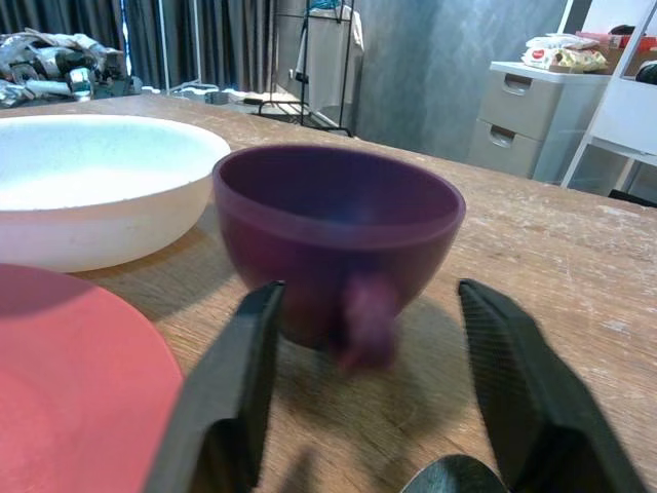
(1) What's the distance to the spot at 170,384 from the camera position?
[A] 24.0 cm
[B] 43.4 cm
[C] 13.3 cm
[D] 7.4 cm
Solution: [C] 13.3 cm
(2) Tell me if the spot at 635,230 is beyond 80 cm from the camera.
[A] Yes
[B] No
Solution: [B] No
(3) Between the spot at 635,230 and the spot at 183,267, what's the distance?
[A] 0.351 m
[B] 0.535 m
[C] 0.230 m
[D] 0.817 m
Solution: [A] 0.351 m
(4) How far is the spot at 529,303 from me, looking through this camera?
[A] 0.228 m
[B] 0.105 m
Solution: [A] 0.228 m
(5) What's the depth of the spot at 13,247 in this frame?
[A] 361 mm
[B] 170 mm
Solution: [B] 170 mm
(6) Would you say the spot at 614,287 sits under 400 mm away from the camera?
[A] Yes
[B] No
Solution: [A] Yes
